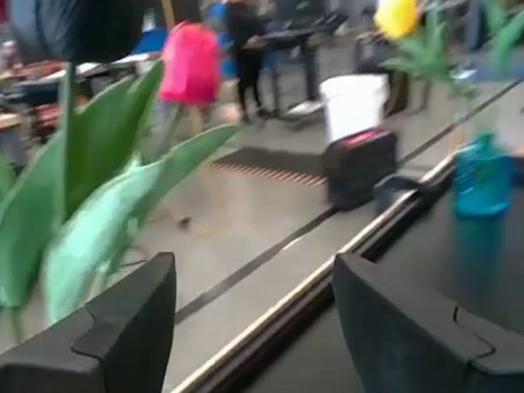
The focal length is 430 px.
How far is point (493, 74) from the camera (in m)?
0.944
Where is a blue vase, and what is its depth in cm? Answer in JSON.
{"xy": [485, 163], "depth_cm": 55.0}
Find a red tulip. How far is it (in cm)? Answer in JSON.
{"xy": [190, 87], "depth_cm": 23.0}
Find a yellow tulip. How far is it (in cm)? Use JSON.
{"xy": [396, 19], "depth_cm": 47.1}
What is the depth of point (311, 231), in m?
2.354
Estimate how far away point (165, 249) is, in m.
2.437
